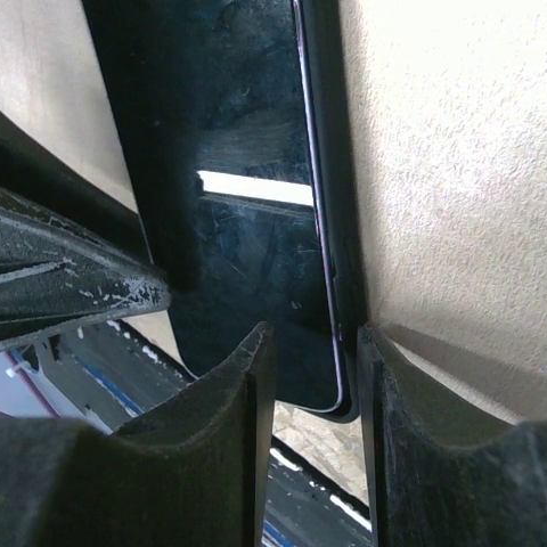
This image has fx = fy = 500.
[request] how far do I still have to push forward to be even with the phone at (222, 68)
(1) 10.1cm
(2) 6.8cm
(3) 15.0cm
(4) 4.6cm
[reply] 4
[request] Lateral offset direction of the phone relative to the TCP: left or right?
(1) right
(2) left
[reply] 2
